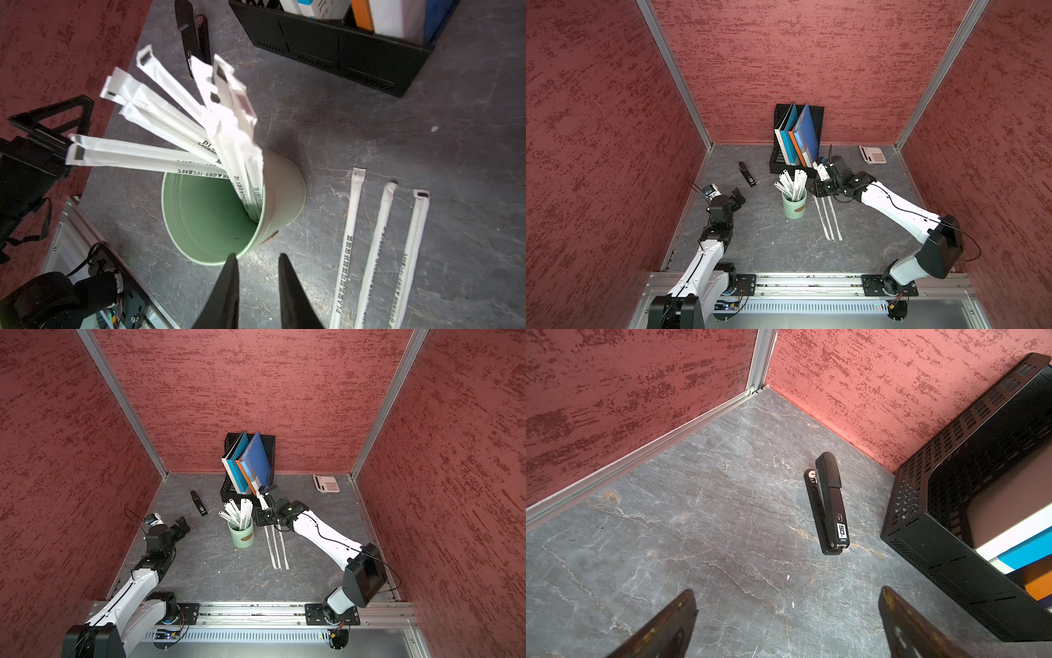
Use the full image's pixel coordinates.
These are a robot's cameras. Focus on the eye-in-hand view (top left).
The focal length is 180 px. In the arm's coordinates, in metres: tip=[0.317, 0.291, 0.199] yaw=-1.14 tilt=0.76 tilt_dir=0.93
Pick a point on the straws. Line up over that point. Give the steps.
Straws: at (128, 154)
Where the gripper would land: (314, 224)
Gap right in the image ≈ -0.109 m
Gap up in the image ≈ 0.064 m
Image right, in the arm's axes = (cos(yaw), sin(yaw)) = (cos(-1.14), sin(-1.14)) = (0.418, -0.909)
Image up, in the arm's axes = (-sin(yaw), cos(yaw)) = (0.909, 0.418)
Move = gap right · image right + gap up · image up = -0.109 · (0.418, -0.909) + 0.064 · (0.909, 0.418) = (0.013, 0.126) m
Target = tip + move = (0.317, 0.291) + (0.013, 0.126) = (0.330, 0.417) m
Distance to move = √(0.013² + 0.126²) = 0.127 m
Lined up to begin with (within 0.02 m)? 0.127 ≥ 0.02, so no
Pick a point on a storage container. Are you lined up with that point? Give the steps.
Storage container: at (199, 216)
Where the gripper would land: (314, 224)
Gap right in the image ≈ -0.101 m
Gap up in the image ≈ 0.015 m
Image right, in the arm's axes = (cos(yaw), sin(yaw)) = (cos(-1.14), sin(-1.14)) = (0.418, -0.909)
Image up, in the arm's axes = (-sin(yaw), cos(yaw)) = (0.909, 0.418)
Move = gap right · image right + gap up · image up = -0.101 · (0.418, -0.909) + 0.015 · (0.909, 0.418) = (-0.029, 0.098) m
Target = tip + move = (0.317, 0.291) + (-0.029, 0.098) = (0.288, 0.389) m
Distance to move = √((-0.029)² + 0.098²) = 0.102 m
Lined up (within 0.02 m)? 0.102 ≥ 0.02, so no
